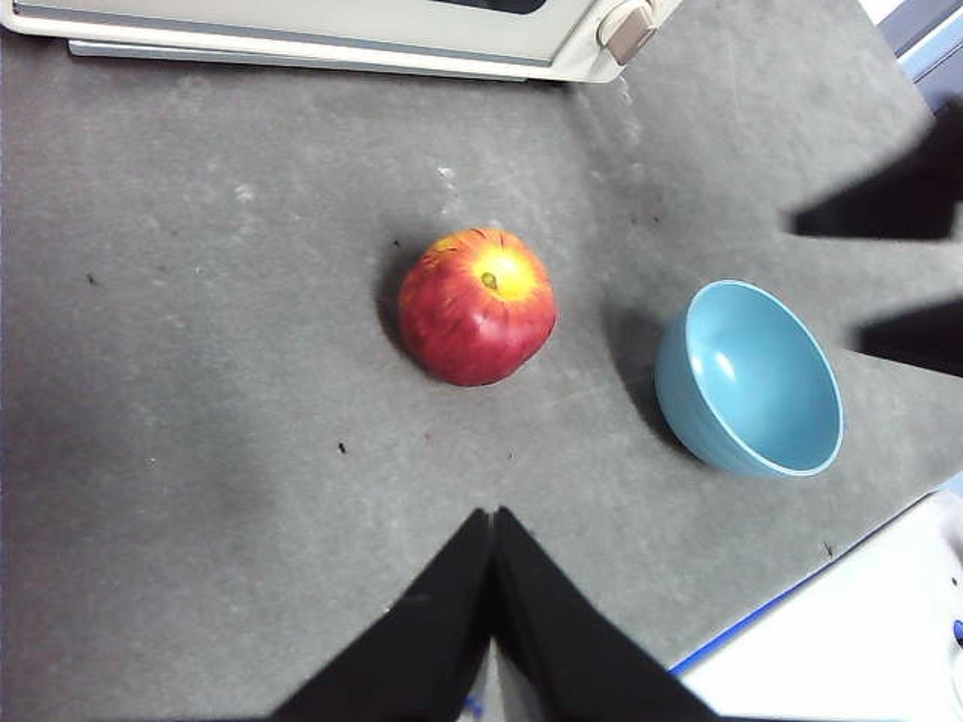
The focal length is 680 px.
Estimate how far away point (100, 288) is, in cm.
29.1
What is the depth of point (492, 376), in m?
0.335
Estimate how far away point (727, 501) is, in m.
0.426
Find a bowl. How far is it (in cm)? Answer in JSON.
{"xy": [747, 391], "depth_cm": 45.6}
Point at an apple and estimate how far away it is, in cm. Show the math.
Position in the image: (476, 301)
Endpoints: (420, 362), (531, 251)
Span in the image = sqrt((531 - 420)**2 + (362 - 251)**2) = 157 px
True span ~ 7.8 cm
Distance from the camera = focal length * true span / span in the image = 680 * 7.8 / 157 = 33.8 cm
